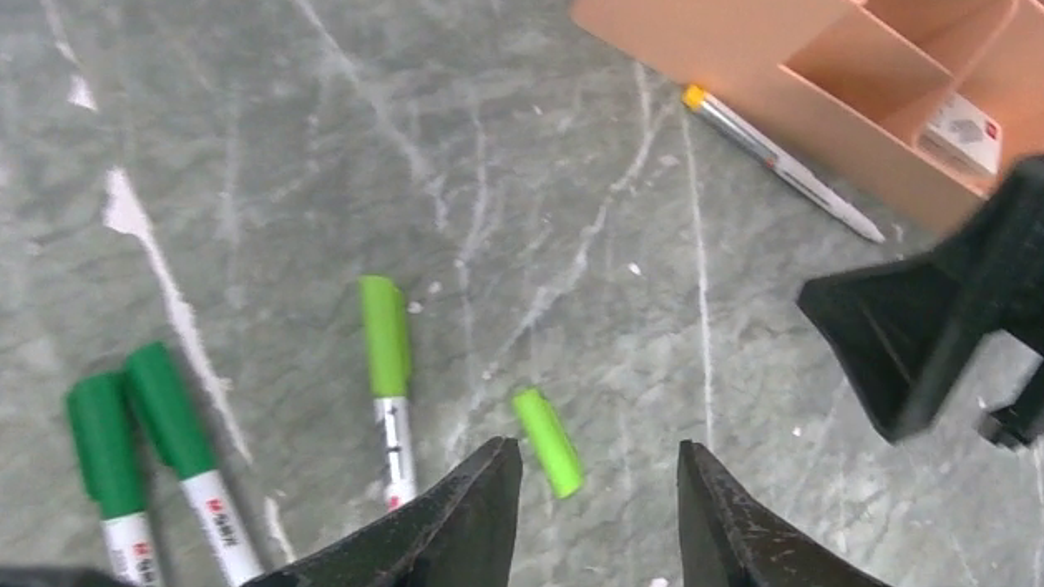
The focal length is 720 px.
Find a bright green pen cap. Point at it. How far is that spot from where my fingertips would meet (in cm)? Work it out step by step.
Where the fingertips would meet: pixel (599, 455), depth ≈ 14.9 cm
Bright green pen cap: pixel (555, 450), depth ≈ 26.7 cm
Ahead = object depth - fingertip depth = 26.7 - 14.9 = 11.8 cm
Right of the fingertips ≈ -2.1 cm
Down from the fingertips ≈ 1.2 cm
Distance = √(ahead² + right² + down²) = √(11.8² + (-2.1)² + 1.2²) = 12.0 cm
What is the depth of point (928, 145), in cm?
35.0
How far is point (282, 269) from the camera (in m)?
0.240
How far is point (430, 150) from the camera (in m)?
0.268
